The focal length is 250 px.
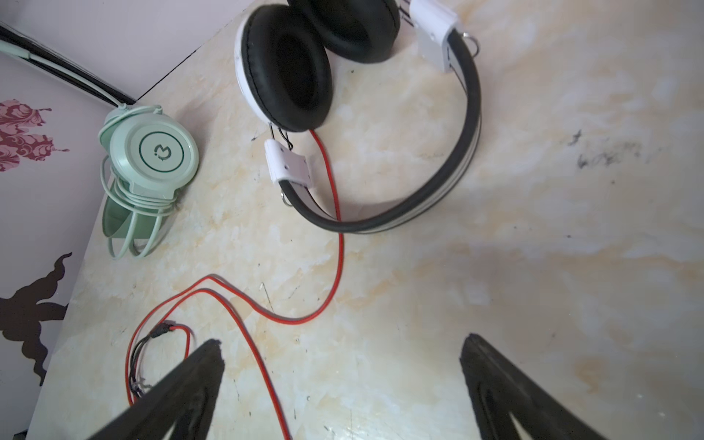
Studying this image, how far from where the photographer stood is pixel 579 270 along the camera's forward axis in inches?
5.13

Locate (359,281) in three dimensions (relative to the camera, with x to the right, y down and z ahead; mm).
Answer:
(14, 53, 194)

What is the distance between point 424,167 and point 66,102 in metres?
0.885

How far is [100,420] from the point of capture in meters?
0.332

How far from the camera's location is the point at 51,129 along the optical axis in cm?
58.5

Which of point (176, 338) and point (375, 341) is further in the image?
point (176, 338)

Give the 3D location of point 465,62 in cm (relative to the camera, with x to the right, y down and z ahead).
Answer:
(7.6, -8.3, 15.0)

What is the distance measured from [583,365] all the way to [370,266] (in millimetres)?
123

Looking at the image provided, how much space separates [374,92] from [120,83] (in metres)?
0.790

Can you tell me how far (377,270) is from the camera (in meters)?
0.188

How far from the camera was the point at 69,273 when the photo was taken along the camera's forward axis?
0.575 meters

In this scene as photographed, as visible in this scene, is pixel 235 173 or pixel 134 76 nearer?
pixel 235 173

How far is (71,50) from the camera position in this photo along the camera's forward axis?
58.1 cm

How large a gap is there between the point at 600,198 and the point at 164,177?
43.8 cm

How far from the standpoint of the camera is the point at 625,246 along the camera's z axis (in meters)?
0.124

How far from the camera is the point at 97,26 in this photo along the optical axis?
1.754 feet

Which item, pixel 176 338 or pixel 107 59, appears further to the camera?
pixel 107 59

